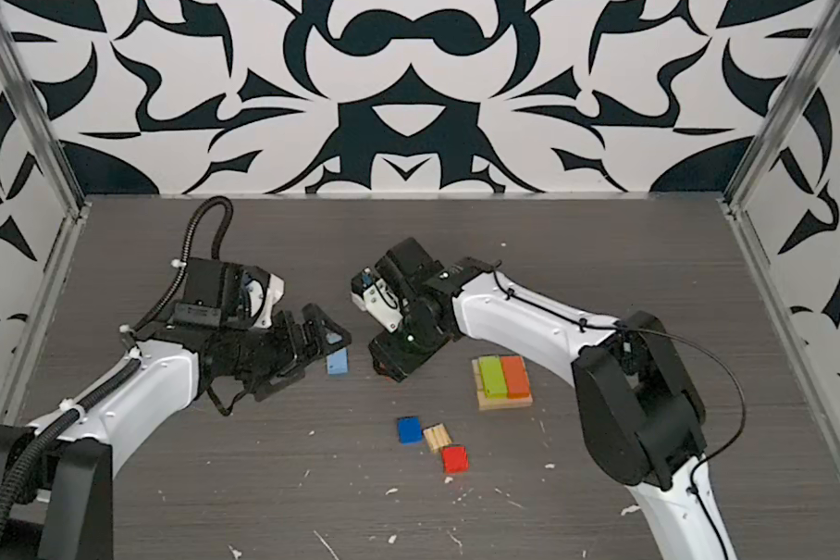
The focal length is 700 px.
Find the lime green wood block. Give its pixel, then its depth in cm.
(490, 367), 99.2 cm
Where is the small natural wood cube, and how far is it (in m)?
(438, 436), 0.935 m
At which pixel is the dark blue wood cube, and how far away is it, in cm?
(410, 430), 94.3 cm
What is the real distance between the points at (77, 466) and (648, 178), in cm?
109.2
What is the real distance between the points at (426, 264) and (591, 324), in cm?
25.3
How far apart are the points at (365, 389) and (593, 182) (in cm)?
58.2
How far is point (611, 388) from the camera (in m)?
0.582
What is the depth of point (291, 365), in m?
0.802
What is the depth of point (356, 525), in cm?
87.6
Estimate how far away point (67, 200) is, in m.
1.251
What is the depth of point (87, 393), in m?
0.542
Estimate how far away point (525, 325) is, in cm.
67.1
